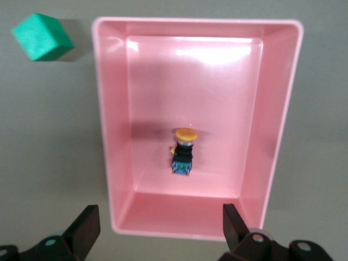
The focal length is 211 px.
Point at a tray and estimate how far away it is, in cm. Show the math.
Location: (280, 108)
Edges: (102, 127), (282, 131)
Apparent size = √((282 − 102)² + (131 − 127)²) = 180 px
True size ≈ 24.4 cm
Depth = focal length × true size / apparent size = 211 × 24.4 / 180 = 28.6 cm
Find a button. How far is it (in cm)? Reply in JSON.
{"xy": [183, 149], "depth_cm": 36.7}
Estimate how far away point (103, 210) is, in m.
0.461
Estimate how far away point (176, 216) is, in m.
0.384
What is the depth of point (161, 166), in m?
0.414
